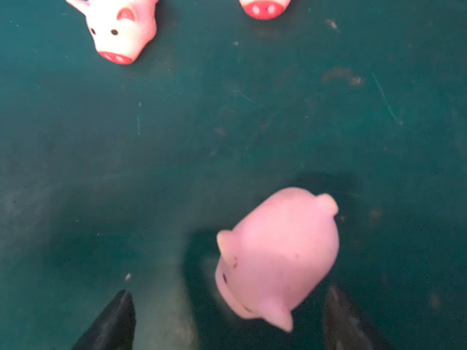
<question>I need to center on the pink toy pig near x=118, y=8. Shift left or right? Reply in plain English.</question>
<answer>The answer is left.</answer>
<question>how about the pink toy pig near x=118, y=8, up or down from the gripper axis in the gripper cam? Reply in plain English.</question>
<answer>Move up in the image.</answer>
<question>Let me know the depth of the pink toy pig near x=118, y=8. Reply in plain English.</question>
<answer>The pink toy pig near x=118, y=8 sits about 13.6 centimeters away.</answer>
